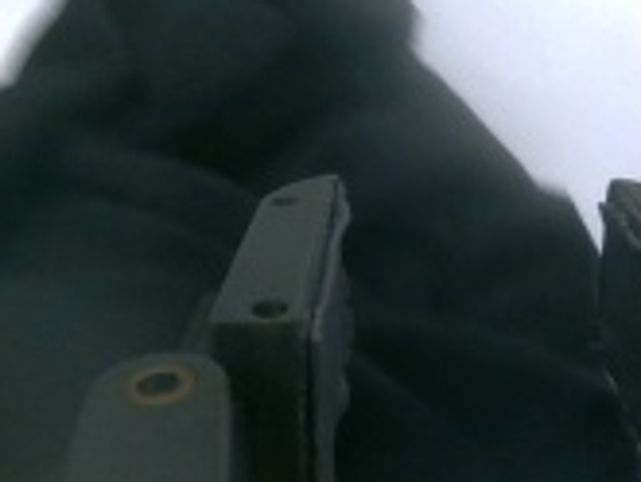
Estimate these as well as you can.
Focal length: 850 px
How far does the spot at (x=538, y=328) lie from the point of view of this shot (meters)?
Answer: ~0.166 m
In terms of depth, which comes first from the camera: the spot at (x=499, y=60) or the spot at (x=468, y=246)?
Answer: the spot at (x=468, y=246)
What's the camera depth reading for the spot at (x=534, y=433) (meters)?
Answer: ~0.152 m
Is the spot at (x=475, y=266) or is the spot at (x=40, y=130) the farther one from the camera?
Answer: the spot at (x=40, y=130)
